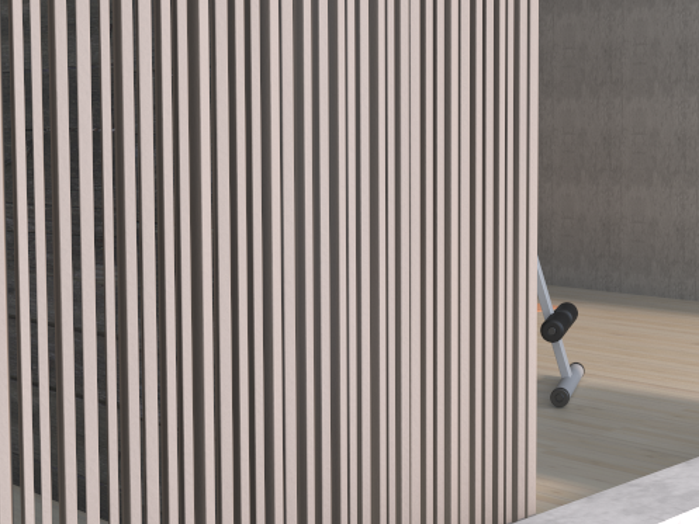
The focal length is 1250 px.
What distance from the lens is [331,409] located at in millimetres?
1931

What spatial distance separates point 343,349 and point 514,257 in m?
0.43

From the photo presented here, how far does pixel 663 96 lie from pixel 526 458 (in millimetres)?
4910

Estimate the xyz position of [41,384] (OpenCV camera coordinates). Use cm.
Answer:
(-37, 15, 156)

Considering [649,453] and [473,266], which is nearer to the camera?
[473,266]

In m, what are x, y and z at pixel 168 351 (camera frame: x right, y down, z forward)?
(-0.24, 0.12, 1.68)

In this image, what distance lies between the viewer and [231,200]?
1773 mm

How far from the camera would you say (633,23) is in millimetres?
6855

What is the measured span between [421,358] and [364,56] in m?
0.50

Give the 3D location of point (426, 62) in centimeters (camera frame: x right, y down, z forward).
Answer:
(12, -32, 196)

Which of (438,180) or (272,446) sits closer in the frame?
(272,446)

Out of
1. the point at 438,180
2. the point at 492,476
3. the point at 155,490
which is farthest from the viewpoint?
the point at 492,476

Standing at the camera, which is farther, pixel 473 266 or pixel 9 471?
pixel 473 266

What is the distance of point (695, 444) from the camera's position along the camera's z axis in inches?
145

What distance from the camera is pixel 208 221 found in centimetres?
170

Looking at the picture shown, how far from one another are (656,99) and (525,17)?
4898 millimetres

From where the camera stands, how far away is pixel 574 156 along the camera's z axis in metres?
7.23

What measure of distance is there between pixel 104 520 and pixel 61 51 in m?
1.79

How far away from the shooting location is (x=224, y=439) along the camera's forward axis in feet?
5.75

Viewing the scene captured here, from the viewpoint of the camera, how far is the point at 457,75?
201 centimetres

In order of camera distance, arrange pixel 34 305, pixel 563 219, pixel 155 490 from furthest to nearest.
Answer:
pixel 563 219, pixel 34 305, pixel 155 490

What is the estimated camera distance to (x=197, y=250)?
5.64 feet

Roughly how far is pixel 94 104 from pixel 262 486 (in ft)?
4.75
